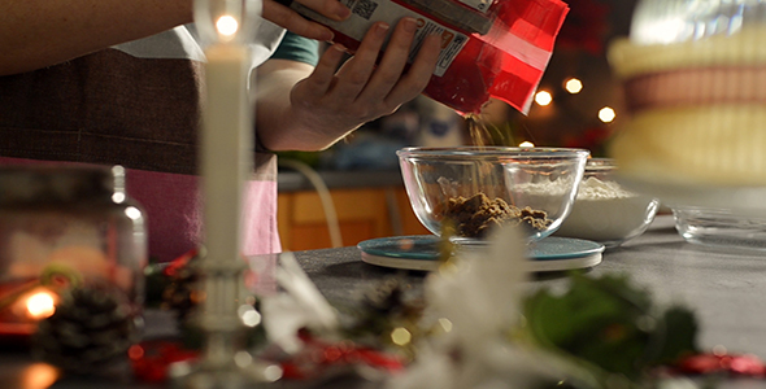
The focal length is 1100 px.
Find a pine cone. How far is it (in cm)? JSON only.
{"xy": [86, 332], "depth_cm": 71.6}
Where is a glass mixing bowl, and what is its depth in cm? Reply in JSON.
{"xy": [491, 188], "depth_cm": 109.4}
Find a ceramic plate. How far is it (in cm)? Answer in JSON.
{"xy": [430, 253], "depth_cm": 102.3}
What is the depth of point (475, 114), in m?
1.188
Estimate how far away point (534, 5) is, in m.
1.140
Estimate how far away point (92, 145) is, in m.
1.237
